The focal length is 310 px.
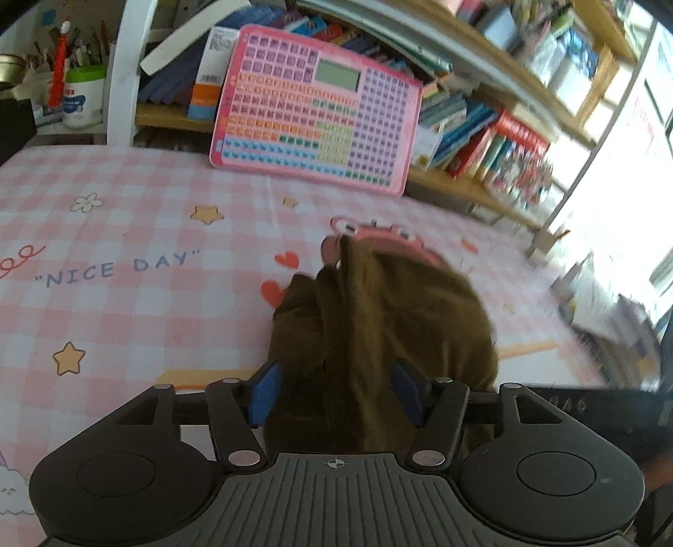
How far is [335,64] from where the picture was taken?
36.6 centimetres

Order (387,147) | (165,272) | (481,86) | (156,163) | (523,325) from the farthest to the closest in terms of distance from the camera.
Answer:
(481,86)
(387,147)
(523,325)
(156,163)
(165,272)

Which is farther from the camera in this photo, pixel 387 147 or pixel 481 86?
pixel 481 86

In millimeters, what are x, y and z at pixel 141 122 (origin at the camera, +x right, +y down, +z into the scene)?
(-281, -239, 339)

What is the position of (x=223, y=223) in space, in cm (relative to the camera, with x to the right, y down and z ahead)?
(-11.3, -6.6, 29.2)

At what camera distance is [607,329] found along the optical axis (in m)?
0.399

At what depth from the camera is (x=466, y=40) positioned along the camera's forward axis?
36.6 cm

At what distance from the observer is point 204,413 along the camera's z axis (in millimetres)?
83

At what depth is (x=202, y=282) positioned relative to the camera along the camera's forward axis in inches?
9.14

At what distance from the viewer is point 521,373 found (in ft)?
0.980

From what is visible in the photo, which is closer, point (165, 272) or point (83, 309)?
point (83, 309)

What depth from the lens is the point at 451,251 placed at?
43.6 cm

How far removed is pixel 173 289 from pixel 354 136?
33.9cm

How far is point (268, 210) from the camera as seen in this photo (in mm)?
336

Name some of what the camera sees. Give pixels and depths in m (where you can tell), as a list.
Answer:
- pen pot (84, 93)
- white post (126, 72): 0.260 m
- pink button learning board (316, 110): 0.384 m
- garment (379, 312)
- bookshelf (484, 139): 0.543 m

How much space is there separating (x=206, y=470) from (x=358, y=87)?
1.575 ft

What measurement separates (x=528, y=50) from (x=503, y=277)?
0.398 meters

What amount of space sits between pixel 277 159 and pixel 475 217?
42.5cm
